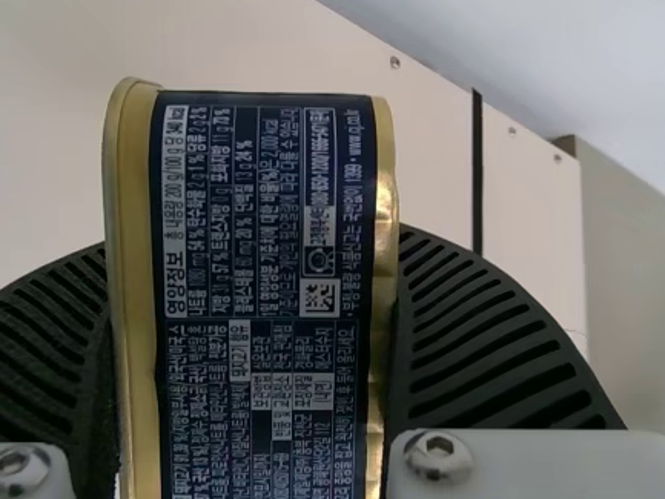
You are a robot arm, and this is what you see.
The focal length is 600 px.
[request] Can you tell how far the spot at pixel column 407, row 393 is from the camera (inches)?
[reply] Roughly 3.4 inches
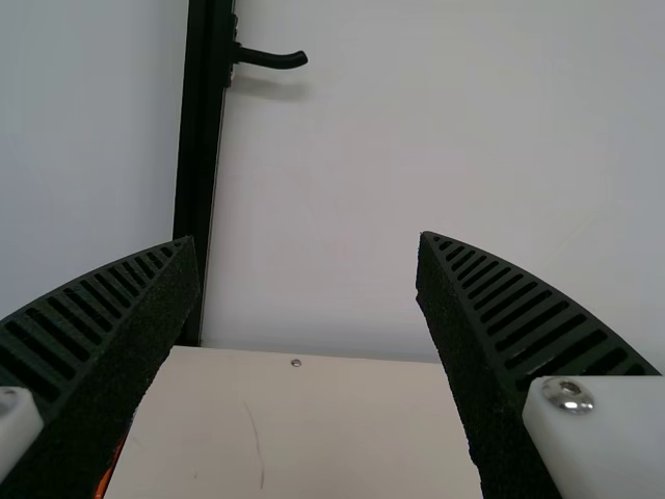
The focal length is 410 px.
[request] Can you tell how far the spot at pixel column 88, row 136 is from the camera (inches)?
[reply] Roughly 19.7 inches
